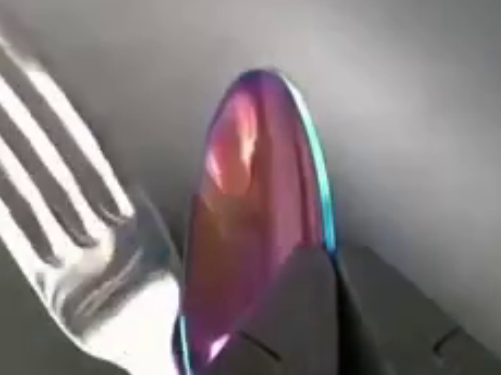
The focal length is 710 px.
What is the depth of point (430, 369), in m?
0.07
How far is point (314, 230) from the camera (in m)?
0.12
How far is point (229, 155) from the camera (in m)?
0.13
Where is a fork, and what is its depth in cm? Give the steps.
Location: (101, 277)
Edge pixels: (0, 237), (106, 158)
Apparent span = √((106 − 0)² + (237 − 158)²) = 132 px
Real span ≈ 3.0 cm
Depth = focal length × real span ÷ apparent span = 710 × 3.0 ÷ 132 = 16.1 cm
